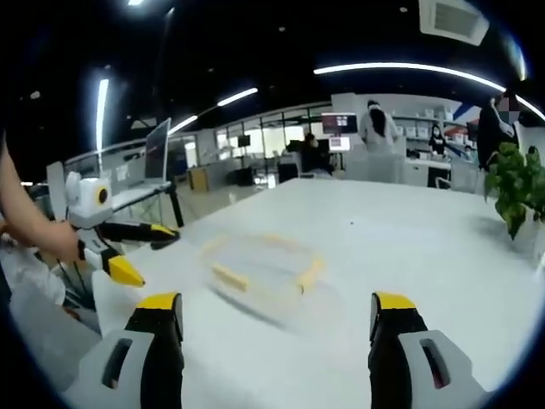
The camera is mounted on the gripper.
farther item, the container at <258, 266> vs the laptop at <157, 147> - the laptop
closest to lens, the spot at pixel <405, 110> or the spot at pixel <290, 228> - the spot at pixel <290, 228>
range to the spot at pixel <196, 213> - 3134 mm
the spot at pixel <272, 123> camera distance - 5257 mm
